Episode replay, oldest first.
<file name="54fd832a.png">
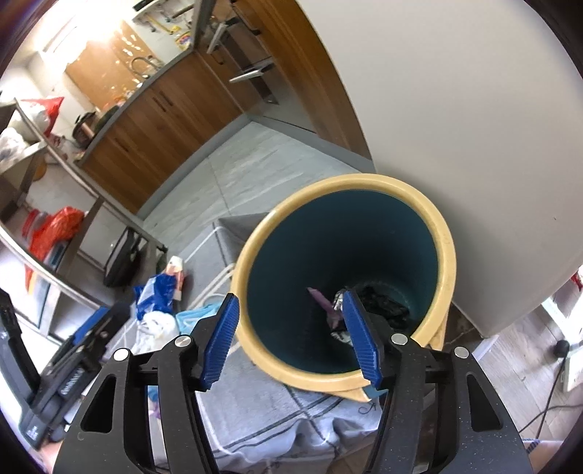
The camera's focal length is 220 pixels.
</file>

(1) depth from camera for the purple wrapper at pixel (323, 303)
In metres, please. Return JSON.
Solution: {"estimate_m": 0.384}
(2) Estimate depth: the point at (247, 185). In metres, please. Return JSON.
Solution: {"estimate_m": 0.964}
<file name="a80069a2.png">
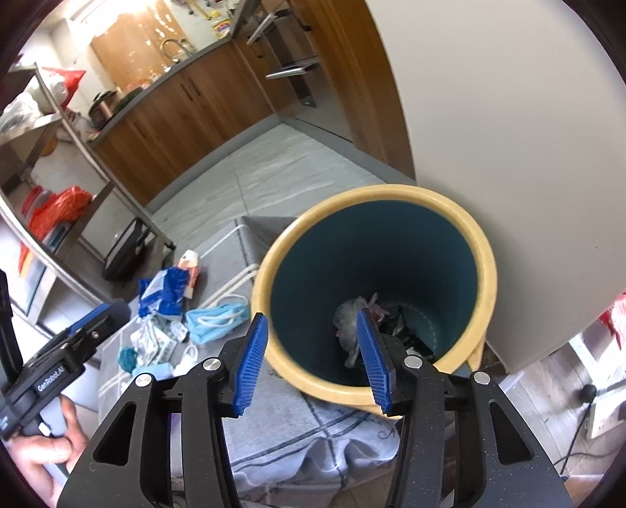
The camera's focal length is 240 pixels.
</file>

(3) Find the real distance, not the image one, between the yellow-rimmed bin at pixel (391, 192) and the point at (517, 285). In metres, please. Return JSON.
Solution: {"estimate_m": 0.202}
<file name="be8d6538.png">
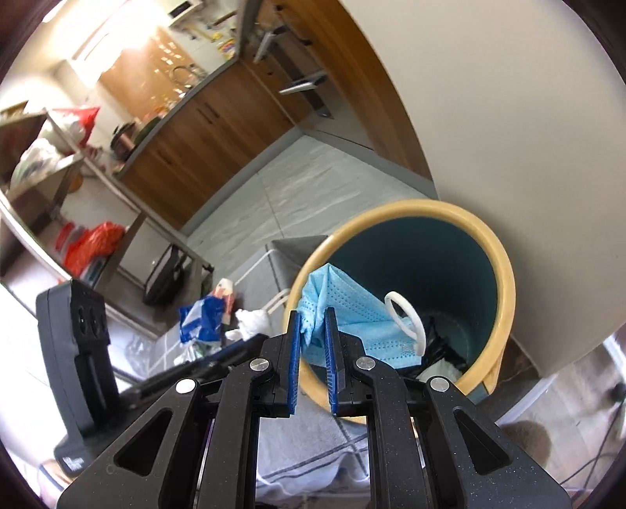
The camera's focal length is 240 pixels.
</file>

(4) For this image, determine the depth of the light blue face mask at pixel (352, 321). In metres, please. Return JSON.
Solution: {"estimate_m": 0.121}
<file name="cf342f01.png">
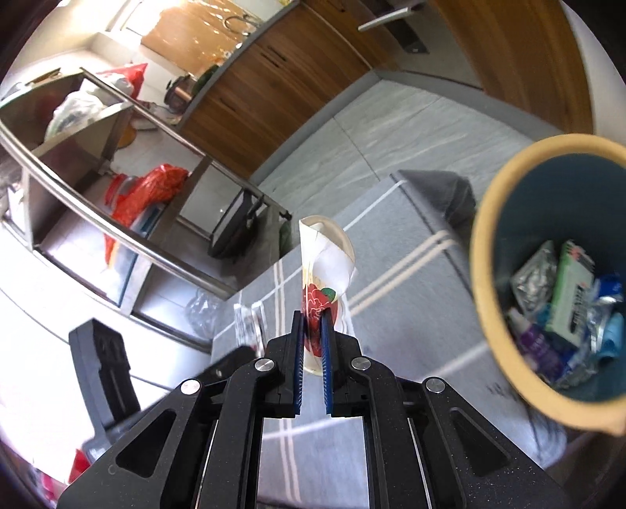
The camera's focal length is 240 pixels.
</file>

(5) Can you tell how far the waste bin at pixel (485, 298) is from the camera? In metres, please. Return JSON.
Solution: {"estimate_m": 0.143}
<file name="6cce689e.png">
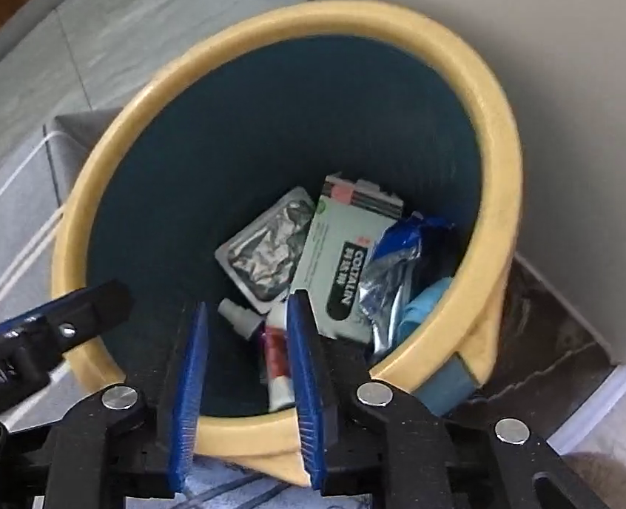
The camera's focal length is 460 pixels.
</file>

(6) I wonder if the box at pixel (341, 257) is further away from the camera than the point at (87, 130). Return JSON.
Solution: {"estimate": false}
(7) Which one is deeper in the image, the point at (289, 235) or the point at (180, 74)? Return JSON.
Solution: {"estimate": "point at (289, 235)"}
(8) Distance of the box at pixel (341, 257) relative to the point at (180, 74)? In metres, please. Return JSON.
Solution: {"estimate_m": 0.182}
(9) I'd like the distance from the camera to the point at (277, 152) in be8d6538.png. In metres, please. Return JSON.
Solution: {"estimate_m": 1.598}
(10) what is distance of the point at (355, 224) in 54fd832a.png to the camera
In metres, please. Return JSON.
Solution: {"estimate_m": 0.331}
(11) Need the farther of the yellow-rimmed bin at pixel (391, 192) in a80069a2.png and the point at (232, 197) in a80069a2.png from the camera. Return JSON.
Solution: {"estimate": "point at (232, 197) in a80069a2.png"}
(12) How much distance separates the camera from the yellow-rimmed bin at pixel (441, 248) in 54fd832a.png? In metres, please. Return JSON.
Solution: {"estimate_m": 0.176}
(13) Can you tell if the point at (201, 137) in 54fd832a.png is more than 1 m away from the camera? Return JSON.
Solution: {"estimate": true}
